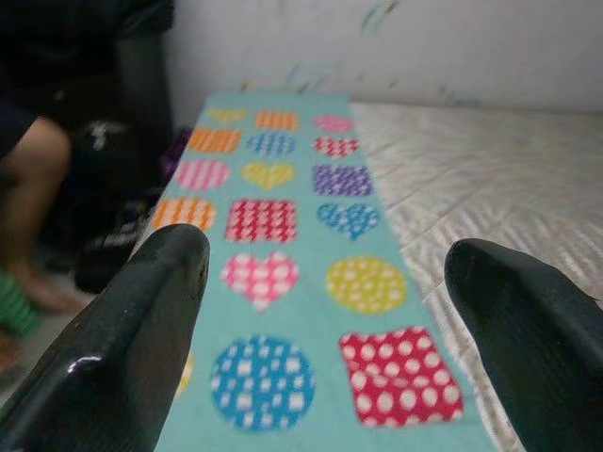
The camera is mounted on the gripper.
Is the spot at (240,217) nearer the camera than the spot at (66,163), or is it the reverse?
The spot at (240,217)
Is the spot at (365,150) nearer the camera than the spot at (330,251), or is it the reverse?
The spot at (330,251)
Is the spot at (220,248) nearer the camera than the spot at (448,270), or is it the reverse?
The spot at (448,270)
Please tell me the depth of the spot at (251,179) as seen from the camera.
0.879 metres
